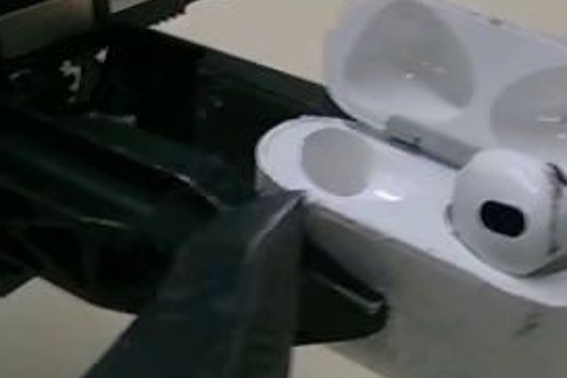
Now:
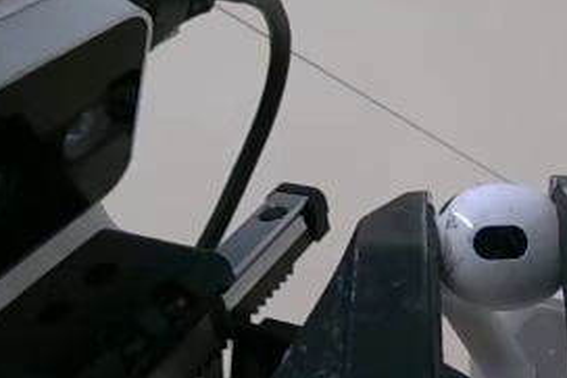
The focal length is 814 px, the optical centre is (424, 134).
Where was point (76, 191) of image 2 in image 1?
out of view
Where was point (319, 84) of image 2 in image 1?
out of view
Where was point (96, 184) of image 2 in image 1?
out of view
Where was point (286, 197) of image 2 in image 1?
out of view
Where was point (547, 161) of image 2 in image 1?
hidden
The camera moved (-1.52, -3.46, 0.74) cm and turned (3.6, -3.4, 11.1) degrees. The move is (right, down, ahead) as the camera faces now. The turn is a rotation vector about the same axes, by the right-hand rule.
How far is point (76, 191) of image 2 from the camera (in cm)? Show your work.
In image 1: out of view, so can't triangulate
Depth by eye ≈ 12.9 cm
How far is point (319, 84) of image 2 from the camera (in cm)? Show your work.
In image 1: out of view, so can't triangulate
Depth by eye ≈ 52.6 cm
